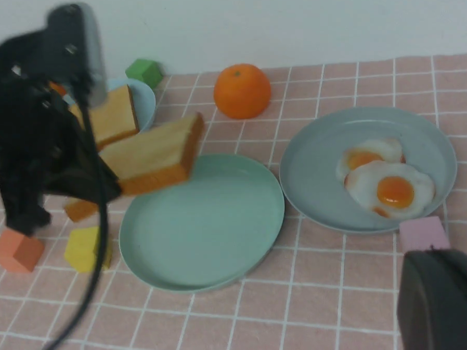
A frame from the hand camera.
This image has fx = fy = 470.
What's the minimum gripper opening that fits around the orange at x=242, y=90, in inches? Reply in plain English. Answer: About 3.0 inches, judging by the image.
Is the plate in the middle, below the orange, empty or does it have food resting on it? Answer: The middle plate looks empty, with a slice of bread held above its edge.
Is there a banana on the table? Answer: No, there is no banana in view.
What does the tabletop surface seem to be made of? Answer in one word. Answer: Tile
